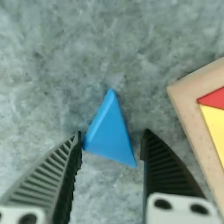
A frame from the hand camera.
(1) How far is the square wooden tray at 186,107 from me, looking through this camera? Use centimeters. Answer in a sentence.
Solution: The depth of the square wooden tray at 186,107 is 10.2 centimeters.
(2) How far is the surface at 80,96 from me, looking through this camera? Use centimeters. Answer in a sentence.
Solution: The depth of the surface at 80,96 is 10.4 centimeters.
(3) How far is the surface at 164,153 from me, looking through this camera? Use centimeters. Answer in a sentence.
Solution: The depth of the surface at 164,153 is 10.2 centimeters.
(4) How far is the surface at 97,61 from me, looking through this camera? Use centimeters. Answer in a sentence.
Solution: The depth of the surface at 97,61 is 9.7 centimeters.
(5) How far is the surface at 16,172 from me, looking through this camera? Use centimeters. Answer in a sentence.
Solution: The depth of the surface at 16,172 is 12.0 centimeters.
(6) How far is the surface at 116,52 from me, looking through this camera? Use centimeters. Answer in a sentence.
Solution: The depth of the surface at 116,52 is 9.6 centimeters.
